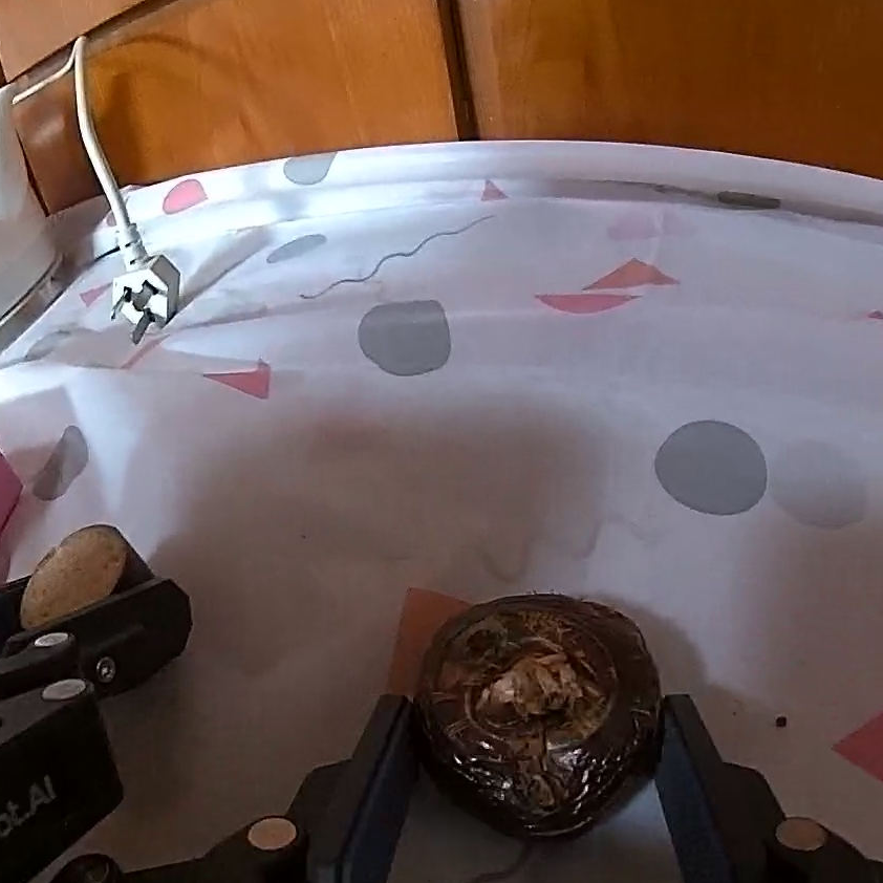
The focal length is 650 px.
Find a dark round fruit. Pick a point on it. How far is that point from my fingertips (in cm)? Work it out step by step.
Where the fingertips would meet: pixel (539, 716), depth ≈ 12.9 cm
Dark round fruit: pixel (536, 718), depth ≈ 10.3 cm
Forward = object depth − fingertip depth = 10.3 − 12.9 = -2.6 cm
Right of the fingertips ≈ -0.1 cm
Down from the fingertips ≈ -0.7 cm
Distance = √(forward² + right² + down²) = √((-2.6)² + (-0.1)² + (-0.7)²) = 2.7 cm
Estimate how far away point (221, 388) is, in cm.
19.3
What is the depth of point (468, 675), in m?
0.110
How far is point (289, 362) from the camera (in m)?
0.202
